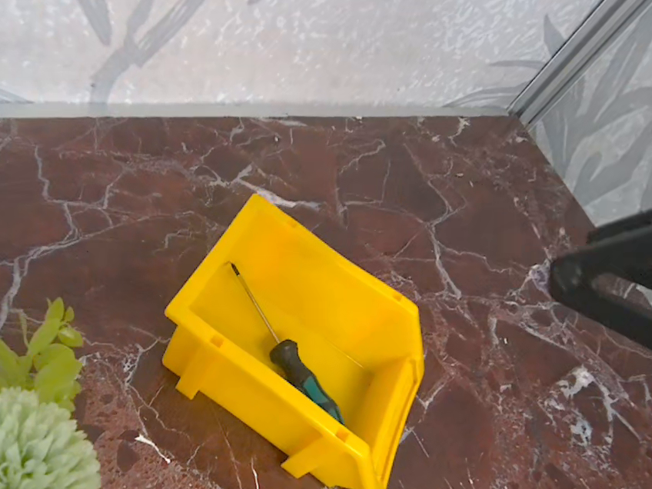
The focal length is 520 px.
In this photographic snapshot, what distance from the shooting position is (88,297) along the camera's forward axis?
0.350m

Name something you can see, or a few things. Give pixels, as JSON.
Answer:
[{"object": "bin floor", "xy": [304, 377]}]

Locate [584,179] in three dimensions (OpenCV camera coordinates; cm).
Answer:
(34.2, -7.8, 80.2)

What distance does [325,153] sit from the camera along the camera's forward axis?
0.563 meters

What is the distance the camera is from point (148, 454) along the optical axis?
0.313 m

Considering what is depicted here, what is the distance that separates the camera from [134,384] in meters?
0.333

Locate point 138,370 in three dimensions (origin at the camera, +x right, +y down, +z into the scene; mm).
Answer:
(-132, 83, 339)

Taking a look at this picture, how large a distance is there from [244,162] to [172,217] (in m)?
0.103

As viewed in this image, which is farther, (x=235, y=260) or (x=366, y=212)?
(x=366, y=212)

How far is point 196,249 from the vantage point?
419 mm

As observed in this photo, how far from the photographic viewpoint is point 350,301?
39.2cm

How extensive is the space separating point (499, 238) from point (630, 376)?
0.593ft

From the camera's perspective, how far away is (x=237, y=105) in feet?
1.877

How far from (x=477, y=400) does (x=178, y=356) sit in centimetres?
27.3

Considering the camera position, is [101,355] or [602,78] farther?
[602,78]

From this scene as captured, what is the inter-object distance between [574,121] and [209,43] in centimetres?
54.1

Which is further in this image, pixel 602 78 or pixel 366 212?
pixel 602 78

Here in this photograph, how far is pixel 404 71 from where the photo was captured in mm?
671
